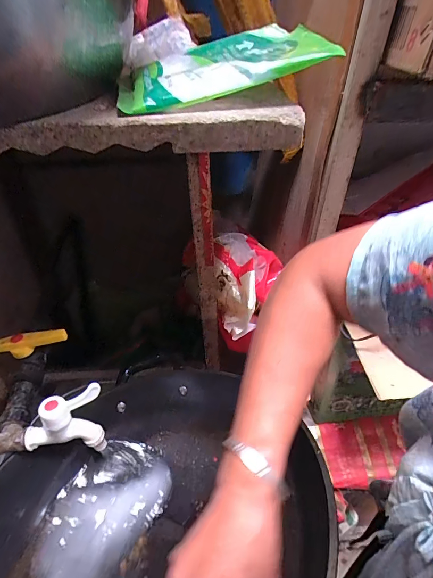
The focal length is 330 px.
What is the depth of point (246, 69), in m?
0.287
